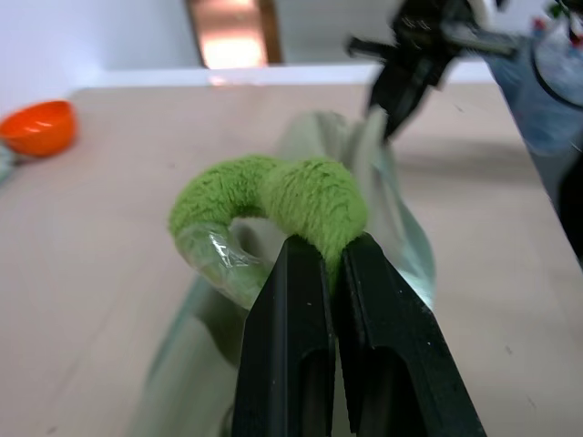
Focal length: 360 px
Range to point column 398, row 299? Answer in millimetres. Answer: about 66mm
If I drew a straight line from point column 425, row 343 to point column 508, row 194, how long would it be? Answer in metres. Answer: about 0.366m
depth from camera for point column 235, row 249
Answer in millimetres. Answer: about 100mm
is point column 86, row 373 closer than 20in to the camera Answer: yep
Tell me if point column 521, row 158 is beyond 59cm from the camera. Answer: nope
